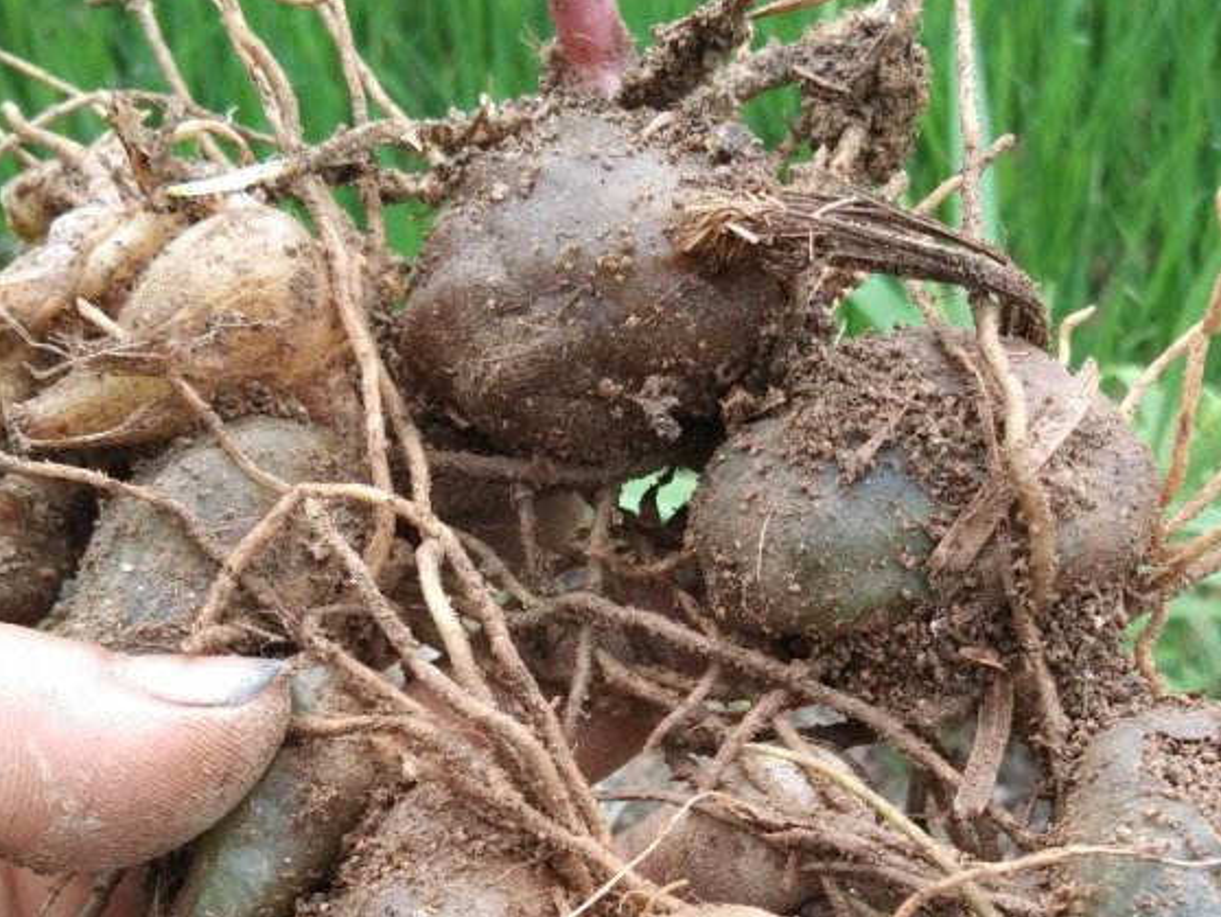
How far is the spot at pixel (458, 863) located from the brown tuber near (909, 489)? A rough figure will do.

about 5 centimetres

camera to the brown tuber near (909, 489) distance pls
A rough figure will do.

about 24 centimetres

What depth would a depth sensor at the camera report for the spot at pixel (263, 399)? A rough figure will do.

about 26 centimetres

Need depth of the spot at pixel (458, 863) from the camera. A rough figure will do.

about 24 centimetres

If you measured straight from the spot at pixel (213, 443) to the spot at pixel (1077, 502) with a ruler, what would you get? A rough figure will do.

about 9 centimetres

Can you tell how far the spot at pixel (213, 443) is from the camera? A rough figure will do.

about 26 centimetres

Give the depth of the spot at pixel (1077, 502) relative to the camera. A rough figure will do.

about 24 centimetres

